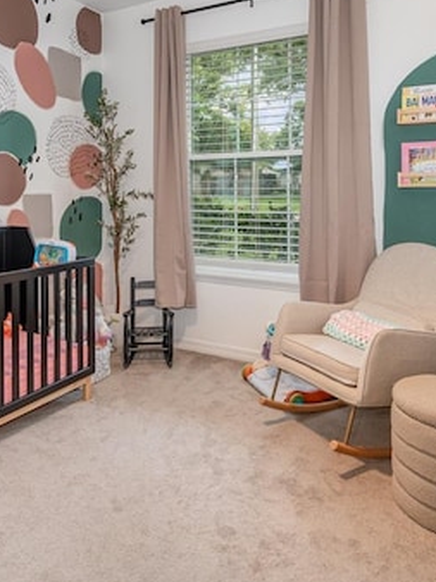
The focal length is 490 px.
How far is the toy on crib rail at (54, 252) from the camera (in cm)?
298.0
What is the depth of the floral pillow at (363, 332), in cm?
243.8
